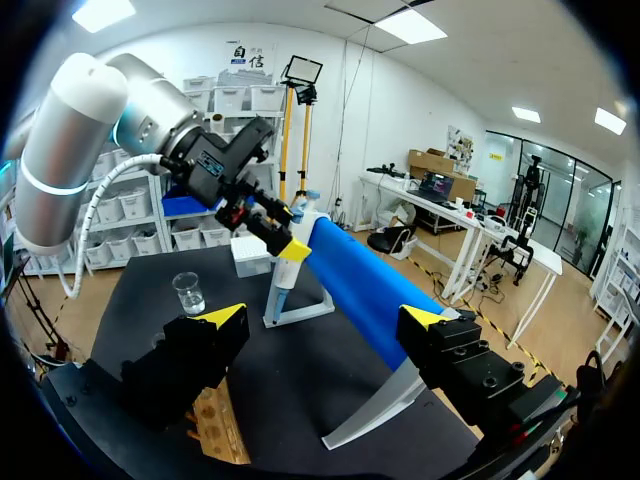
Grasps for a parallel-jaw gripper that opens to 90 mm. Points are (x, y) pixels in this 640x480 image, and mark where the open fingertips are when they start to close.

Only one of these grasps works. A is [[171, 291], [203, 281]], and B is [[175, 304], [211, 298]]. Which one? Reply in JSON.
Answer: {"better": "A", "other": "slips"}

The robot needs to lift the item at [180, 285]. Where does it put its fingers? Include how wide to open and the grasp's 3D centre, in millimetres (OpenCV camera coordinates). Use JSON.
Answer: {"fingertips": [[172, 295], [204, 284]], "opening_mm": 88, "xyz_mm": [-314, 132, 403]}

